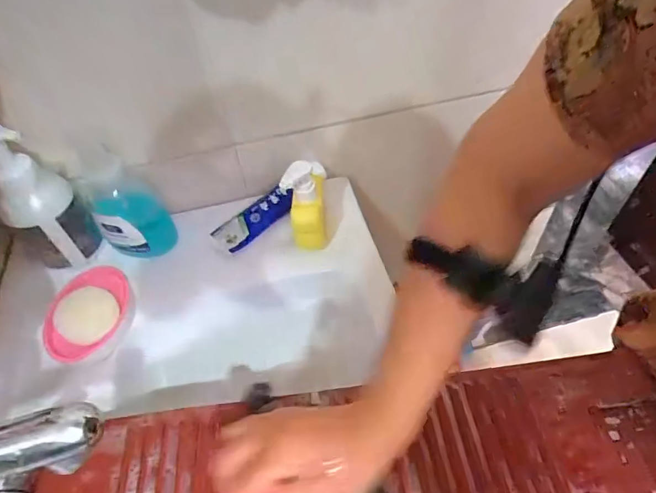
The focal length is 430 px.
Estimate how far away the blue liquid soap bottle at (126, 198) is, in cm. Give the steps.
Opposite edges: (87, 174), (166, 253)
Physical span ≈ 14.2 cm
Span in pixels = √((166 − 87)² + (253 − 174)²) = 112 px
Depth = focal length × physical span / span in pixels = 430 × 14.2 / 112 = 54.5 cm
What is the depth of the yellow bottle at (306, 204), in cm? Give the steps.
Opposite edges: (302, 160), (304, 249)
Physical span ≈ 10.9 cm
Span in pixels = √((304 − 302)² + (249 − 160)²) = 89 px
Depth = focal length × physical span / span in pixels = 430 × 10.9 / 89 = 52.7 cm
